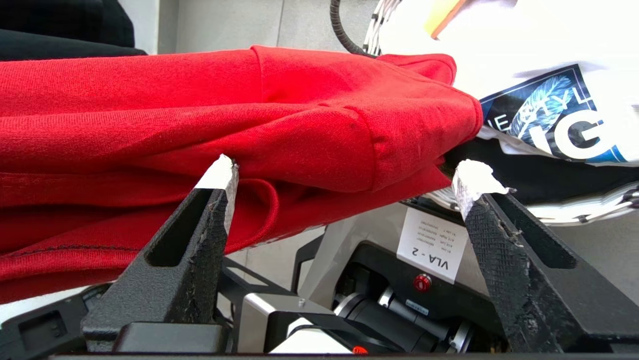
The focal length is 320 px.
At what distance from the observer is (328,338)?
418 mm

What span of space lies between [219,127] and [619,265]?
74.7 centimetres

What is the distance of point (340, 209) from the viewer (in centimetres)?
18.7

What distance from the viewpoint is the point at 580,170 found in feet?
1.11

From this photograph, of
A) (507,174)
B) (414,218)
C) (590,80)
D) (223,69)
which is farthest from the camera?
(414,218)

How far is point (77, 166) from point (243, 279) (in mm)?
437

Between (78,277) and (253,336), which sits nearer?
(78,277)

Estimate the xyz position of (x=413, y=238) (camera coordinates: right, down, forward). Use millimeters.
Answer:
(154, 98, 546)

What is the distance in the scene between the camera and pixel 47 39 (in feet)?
1.30

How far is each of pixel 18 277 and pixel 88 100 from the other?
7.0cm

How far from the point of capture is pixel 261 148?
13.3 centimetres

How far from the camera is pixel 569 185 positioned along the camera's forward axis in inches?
13.84

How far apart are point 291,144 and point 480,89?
302 millimetres

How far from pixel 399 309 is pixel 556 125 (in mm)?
410

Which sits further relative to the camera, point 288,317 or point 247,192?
point 288,317

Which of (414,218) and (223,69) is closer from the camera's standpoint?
(223,69)

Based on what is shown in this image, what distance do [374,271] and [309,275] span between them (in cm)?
16.0

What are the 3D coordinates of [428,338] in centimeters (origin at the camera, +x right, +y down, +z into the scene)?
(15.9, 23.7, 48.3)

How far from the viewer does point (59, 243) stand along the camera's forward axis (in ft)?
0.38

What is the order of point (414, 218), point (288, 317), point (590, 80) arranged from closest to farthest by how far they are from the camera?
point (590, 80), point (288, 317), point (414, 218)

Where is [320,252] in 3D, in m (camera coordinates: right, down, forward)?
(-0.004, 0.156, 0.702)

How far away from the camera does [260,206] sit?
15.4cm

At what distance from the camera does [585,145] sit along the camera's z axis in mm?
311
